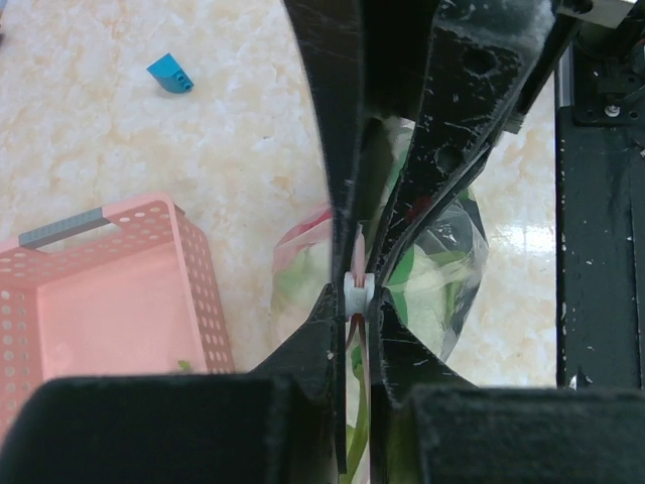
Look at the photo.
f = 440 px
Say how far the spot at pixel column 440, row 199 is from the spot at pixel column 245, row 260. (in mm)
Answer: roughly 344 millimetres
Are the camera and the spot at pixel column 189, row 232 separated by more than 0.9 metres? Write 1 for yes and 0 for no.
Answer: 0
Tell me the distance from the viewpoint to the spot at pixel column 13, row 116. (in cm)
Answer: roughly 56.3 centimetres
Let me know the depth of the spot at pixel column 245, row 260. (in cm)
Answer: roughly 44.9 centimetres
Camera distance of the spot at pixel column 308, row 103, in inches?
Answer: roughly 19.2 inches
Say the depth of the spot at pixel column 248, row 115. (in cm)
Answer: roughly 49.8 centimetres
